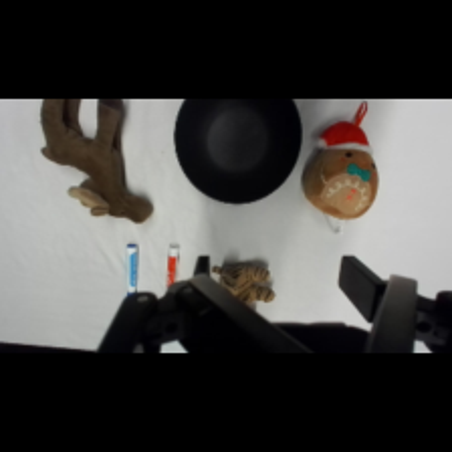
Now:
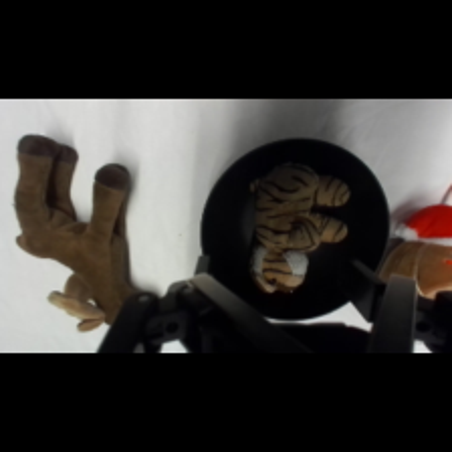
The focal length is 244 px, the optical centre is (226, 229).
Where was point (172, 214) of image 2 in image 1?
[155, 135]
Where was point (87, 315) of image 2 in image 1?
[97, 203]
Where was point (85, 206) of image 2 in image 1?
[90, 126]
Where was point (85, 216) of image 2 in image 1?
[90, 134]
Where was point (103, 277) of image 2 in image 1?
[107, 177]
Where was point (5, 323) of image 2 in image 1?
[33, 225]
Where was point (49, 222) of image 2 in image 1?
[66, 135]
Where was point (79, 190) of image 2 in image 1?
[85, 116]
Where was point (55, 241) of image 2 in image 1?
[71, 148]
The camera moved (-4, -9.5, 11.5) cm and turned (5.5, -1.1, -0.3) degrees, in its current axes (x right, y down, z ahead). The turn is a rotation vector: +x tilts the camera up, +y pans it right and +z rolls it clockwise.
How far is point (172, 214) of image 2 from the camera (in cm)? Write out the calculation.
In image 1: (155, 135)
Lens distortion: small
With the camera's turn undone = (155, 135) rotated by (-5.5, 1.1, 0.3) degrees = (163, 161)
Parallax in y = 161 - 214 = -53 px
Pixels from centre = 161 - 229 = -68 px
Depth = (focal length * move down - pixels from centre * move ahead) / parallax = (244 * (-9.5) - (-68) * 11.5) / (-53) = (-2318 - (-782)) / (-53) = -1536 / (-53) = 29.0 cm
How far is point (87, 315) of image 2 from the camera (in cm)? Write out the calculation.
In image 1: (97, 203)
Lens distortion: small
With the camera's turn undone = (97, 203) rotated by (-5.5, 1.1, 0.3) degrees = (104, 226)
Parallax in y = 226 - 315 = -89 px
Pixels from centre = 226 - 229 = -3 px
Depth = (focal length * move down - pixels from centre * move ahead) / parallax = (244 * (-9.5) - (-3) * 11.5) / (-89) = (-2318 - (-34.5)) / (-89) = -2283.5 / (-89) = 25.7 cm
